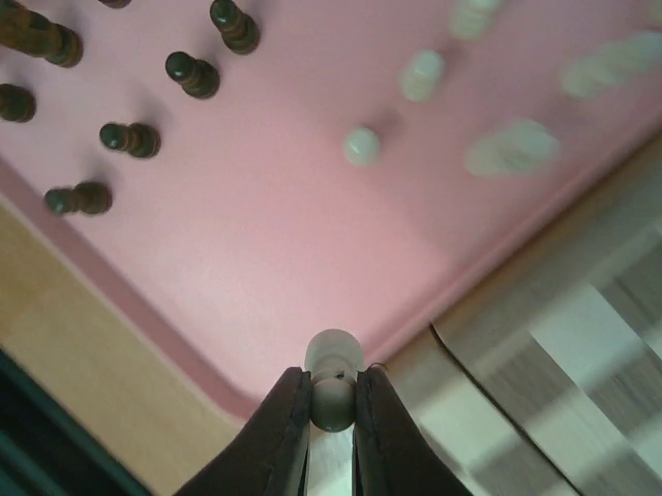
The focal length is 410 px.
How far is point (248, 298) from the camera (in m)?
0.191
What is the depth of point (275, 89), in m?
0.175
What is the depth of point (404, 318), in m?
0.183
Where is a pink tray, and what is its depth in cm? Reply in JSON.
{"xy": [244, 242], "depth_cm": 18.7}
